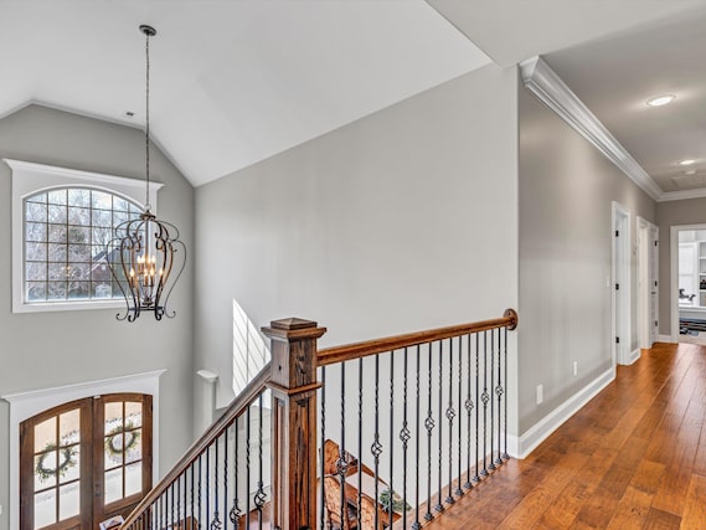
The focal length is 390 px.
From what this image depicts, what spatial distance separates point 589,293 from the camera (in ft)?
12.5

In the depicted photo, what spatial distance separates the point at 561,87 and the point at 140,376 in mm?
6411

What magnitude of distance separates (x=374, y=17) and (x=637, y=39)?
174 centimetres

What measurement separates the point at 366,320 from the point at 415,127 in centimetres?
180

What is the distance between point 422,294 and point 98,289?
16.2ft

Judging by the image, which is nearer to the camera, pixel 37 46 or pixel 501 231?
pixel 501 231

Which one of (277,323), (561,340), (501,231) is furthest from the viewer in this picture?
(561,340)

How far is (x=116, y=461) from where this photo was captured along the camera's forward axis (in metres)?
5.75

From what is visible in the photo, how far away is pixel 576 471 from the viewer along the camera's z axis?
2.39 meters

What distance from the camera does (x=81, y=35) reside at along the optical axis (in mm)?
3726

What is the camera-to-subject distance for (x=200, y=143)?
5.55 meters

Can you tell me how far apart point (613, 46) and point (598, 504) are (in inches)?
109

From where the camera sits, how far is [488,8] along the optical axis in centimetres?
215

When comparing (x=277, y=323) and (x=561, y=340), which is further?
(x=561, y=340)

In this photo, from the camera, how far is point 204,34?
367 cm

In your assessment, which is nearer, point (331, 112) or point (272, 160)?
point (331, 112)

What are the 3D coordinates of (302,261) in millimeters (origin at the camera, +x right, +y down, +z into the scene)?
(-578, -43, 4502)

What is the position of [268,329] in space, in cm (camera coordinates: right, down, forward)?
(-30, 23, 142)

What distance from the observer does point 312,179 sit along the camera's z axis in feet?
14.3

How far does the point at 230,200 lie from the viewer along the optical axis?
5766 mm

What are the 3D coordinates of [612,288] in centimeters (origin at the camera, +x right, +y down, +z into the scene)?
(299, 27, 446)

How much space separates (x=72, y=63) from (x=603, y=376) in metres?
6.48

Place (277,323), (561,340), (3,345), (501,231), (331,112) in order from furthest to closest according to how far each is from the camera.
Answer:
(3,345)
(331,112)
(561,340)
(501,231)
(277,323)
